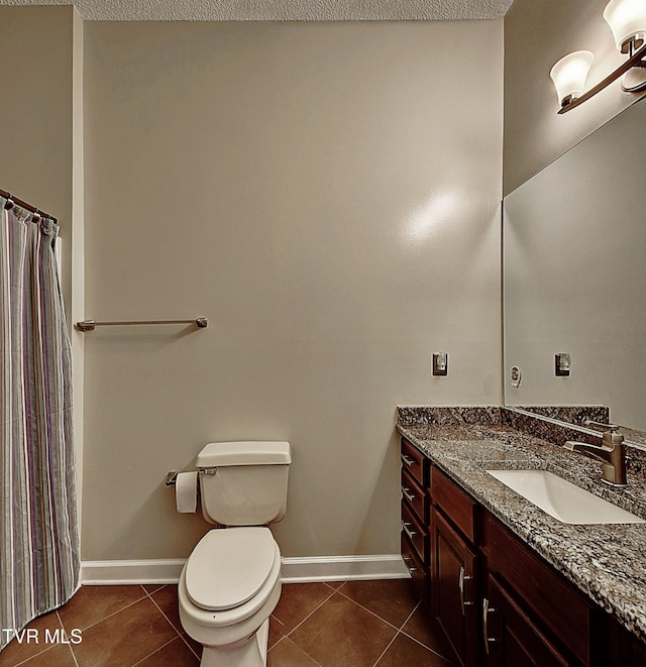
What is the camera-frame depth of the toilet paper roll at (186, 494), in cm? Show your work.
Opposite edges: (186, 472), (186, 513)
True size parallel to the image plane ≈ 18.9 cm
Apparent size = 513 - 472 = 41 px
Focal length ≈ 460 px
Distance = focal length * true size / apparent size = 460 * 18.9 / 41 = 212.0 cm
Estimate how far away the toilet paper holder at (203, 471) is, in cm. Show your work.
Opposite edges: (165, 480), (216, 467)
True size parallel to the image plane ≈ 24.7 cm
Apparent size = sqrt((216 - 165)^2 + (480 - 467)^2) = 53 px
Distance = focal length * true size / apparent size = 460 * 24.7 / 53 = 214.4 cm
